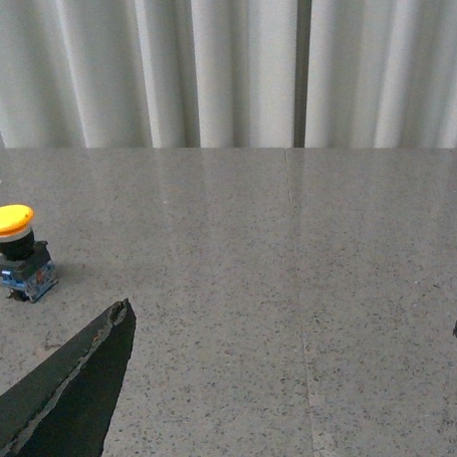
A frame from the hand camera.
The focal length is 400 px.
The approach depth from the fingertips to the yellow button is about 7.6 inches.
For alignment with the yellow button, the direction of travel is left.
